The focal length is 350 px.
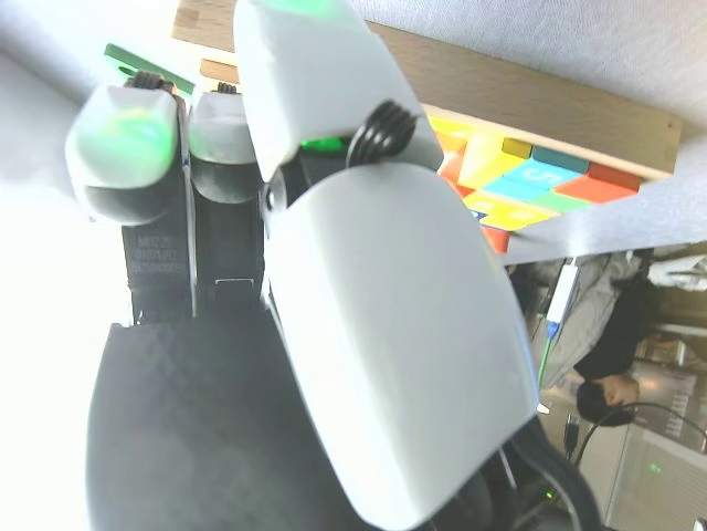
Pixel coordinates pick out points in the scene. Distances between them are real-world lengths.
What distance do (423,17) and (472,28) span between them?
2.1cm

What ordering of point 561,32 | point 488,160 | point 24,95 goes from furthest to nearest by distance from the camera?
point 24,95 > point 488,160 > point 561,32

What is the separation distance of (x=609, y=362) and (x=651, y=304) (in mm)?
294

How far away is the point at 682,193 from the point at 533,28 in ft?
0.643

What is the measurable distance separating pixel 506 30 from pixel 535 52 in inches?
0.70

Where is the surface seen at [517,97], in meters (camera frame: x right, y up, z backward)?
(0.073, 0.085, -0.155)

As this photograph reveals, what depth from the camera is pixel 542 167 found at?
0.567 feet

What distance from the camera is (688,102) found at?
0.148 m

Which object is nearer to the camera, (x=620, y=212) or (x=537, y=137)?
(x=537, y=137)

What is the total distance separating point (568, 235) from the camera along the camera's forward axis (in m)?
0.406

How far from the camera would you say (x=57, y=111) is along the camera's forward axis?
0.312 m

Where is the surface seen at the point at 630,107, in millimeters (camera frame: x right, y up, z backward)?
(129, 84, -158)

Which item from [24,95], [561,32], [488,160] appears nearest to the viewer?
[561,32]

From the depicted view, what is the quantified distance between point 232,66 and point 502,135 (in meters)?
0.132

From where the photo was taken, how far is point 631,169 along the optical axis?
0.168 m

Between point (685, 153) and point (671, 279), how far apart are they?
0.901 m

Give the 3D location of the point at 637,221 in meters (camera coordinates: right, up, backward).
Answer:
(0.258, 0.058, -0.310)

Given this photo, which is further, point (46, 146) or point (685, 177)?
point (46, 146)

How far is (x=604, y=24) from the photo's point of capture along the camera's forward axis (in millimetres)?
121

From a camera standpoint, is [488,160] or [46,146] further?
[46,146]

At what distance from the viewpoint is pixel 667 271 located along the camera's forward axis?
84.5cm

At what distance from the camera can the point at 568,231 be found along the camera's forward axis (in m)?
0.397

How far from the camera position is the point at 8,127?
281 millimetres
